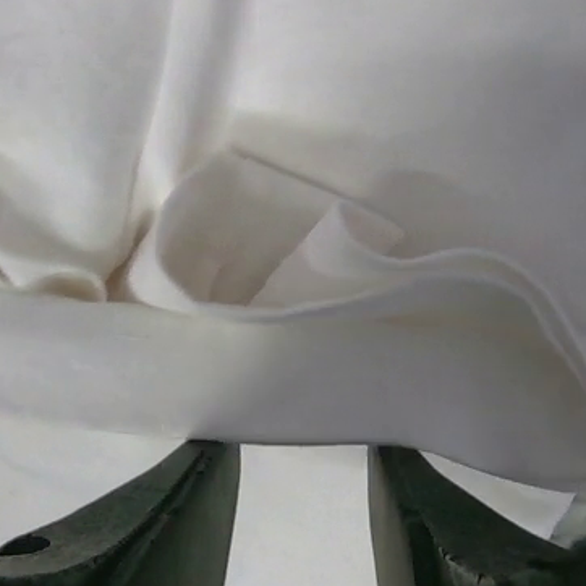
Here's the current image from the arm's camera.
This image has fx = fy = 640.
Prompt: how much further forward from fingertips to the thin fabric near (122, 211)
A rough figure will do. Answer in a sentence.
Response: The along-axis distance from the fingertips to the thin fabric near (122, 211) works out to 2 cm.

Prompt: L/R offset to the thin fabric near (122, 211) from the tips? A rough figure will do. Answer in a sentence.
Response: For the fingers to line up with the thin fabric near (122, 211), the hand should shift 3 cm left.

